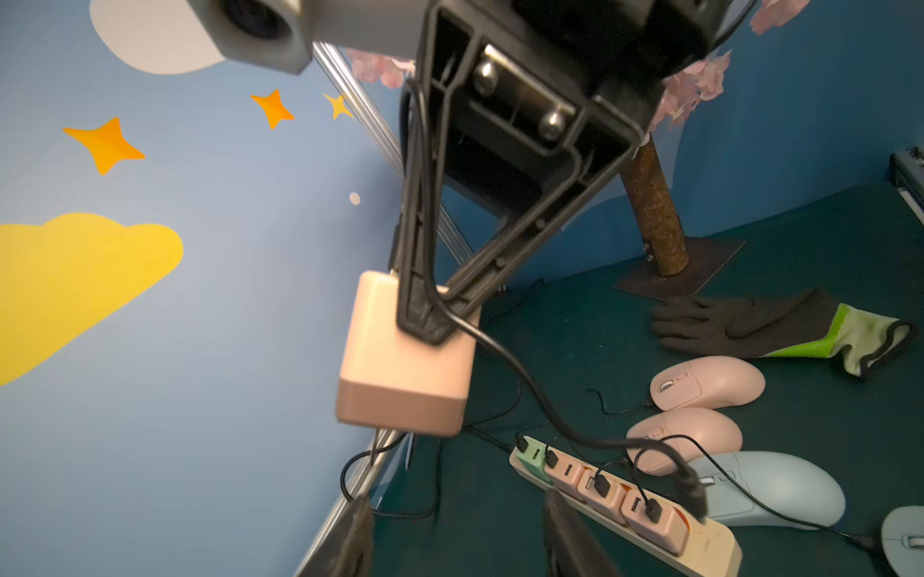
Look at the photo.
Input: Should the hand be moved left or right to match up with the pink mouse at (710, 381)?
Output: Right
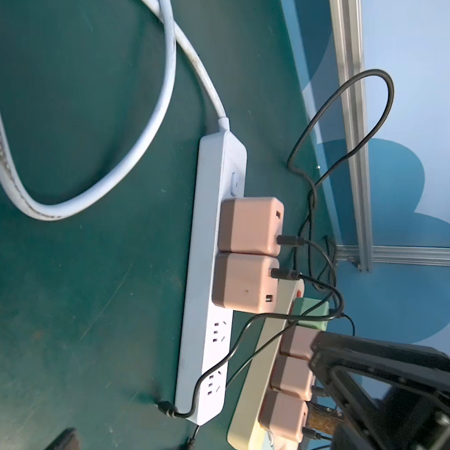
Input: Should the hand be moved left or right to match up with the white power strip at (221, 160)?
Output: Right
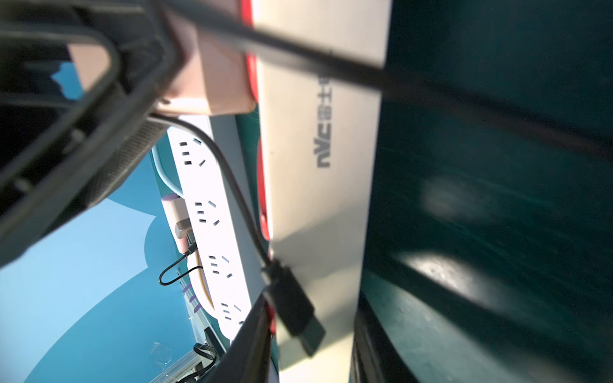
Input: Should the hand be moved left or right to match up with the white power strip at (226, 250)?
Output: Left
